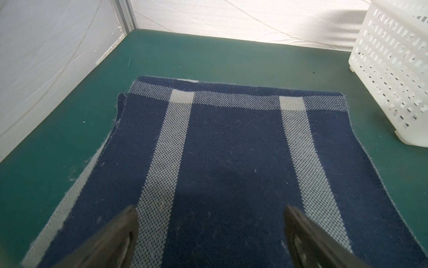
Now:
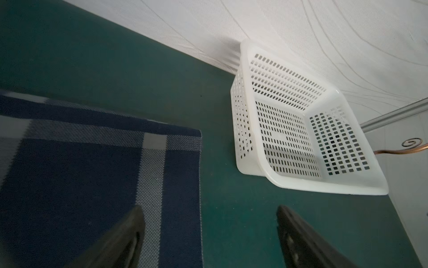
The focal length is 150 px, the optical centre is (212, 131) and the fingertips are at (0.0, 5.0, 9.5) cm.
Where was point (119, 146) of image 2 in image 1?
[258, 109]
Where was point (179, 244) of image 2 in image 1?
[367, 216]
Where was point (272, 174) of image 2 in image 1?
out of view
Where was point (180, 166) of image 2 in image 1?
[329, 126]
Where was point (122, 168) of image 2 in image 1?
[268, 127]
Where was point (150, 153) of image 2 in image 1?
[290, 114]
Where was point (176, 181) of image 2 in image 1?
[330, 141]
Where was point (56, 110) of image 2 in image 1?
[207, 85]
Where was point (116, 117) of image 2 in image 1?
[250, 86]
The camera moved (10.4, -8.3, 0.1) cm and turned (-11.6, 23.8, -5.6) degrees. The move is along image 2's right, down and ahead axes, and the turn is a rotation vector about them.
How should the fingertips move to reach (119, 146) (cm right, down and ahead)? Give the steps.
Match in image 1: (258, 109)
Lens distortion: small
With the camera's turn undone = (258, 109) rotated by (11.6, -23.8, 5.6) degrees = (198, 79)
Disparity in x = 198 - 119 = 79 px
Pixels from centre = 198 - 212 = -14 px
Depth = (focal length * move right - pixels from centre * move ahead) / disparity = (150 * 10.4 - (-14) * 0.1) / 79 = (1560 - (-1.4)) / 79 = 1561.4 / 79 = 19.8 cm
Right of the camera: about -12.3 cm
Down from the camera: about 1.8 cm
Offset = (right, down, depth) - fingertips = (-12.3, 1.8, 19.8) - (0.0, 5.0, 9.5) = (-12.3, -3.2, 10.3) cm
Between the fingers? no
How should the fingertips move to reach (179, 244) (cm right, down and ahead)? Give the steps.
Match in image 1: (367, 216)
Lens distortion: small
With the camera's turn undone = (367, 216) rotated by (11.6, -23.8, 5.6) degrees = (262, 173)
Disparity in x = 262 - 179 = 83 px
Pixels from centre = 262 - 212 = 50 px
Depth = (focal length * move right - pixels from centre * move ahead) / disparity = (150 * 10.4 - 50 * 0.1) / 83 = (1560 - 5) / 83 = 1555 / 83 = 18.7 cm
Right of the camera: about -4.1 cm
Down from the camera: about 13.2 cm
Offset = (right, down, depth) - fingertips = (-4.1, 13.2, 18.7) - (0.0, 5.0, 9.5) = (-4.1, 8.2, 9.2) cm
Between the fingers? no
